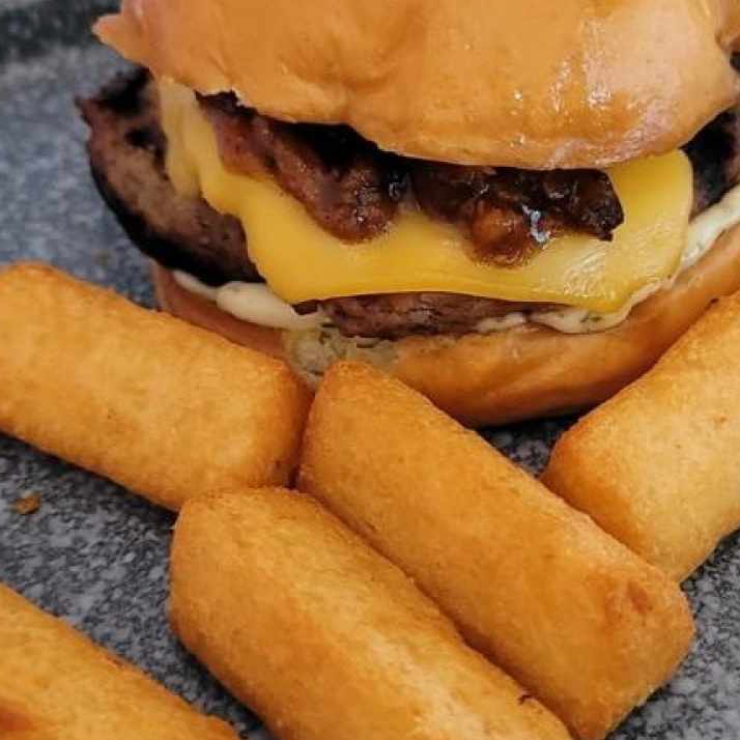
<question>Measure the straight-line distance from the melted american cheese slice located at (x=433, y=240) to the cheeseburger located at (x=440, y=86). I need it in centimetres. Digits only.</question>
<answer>2.7</answer>
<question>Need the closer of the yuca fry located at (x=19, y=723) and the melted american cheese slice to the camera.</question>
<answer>yuca fry</answer>
